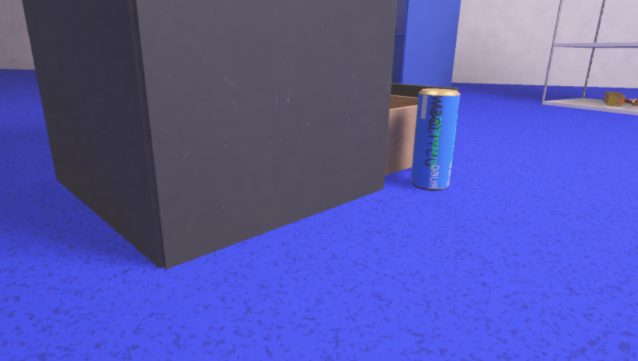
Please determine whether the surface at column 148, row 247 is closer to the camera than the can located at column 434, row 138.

yes

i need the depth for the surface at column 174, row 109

That's 31.1 cm.

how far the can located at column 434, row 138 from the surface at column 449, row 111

About 4.0 cm apart.

